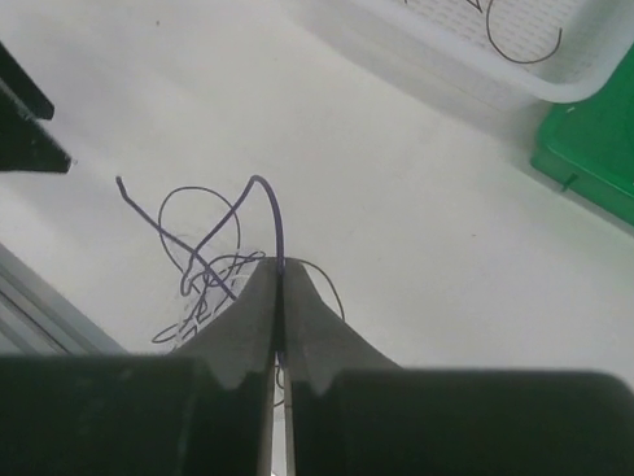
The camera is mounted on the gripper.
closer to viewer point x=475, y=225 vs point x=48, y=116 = point x=48, y=116
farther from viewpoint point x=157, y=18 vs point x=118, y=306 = point x=157, y=18
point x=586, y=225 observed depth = 46.4 centimetres
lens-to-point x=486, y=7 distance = 51.2 centimetres
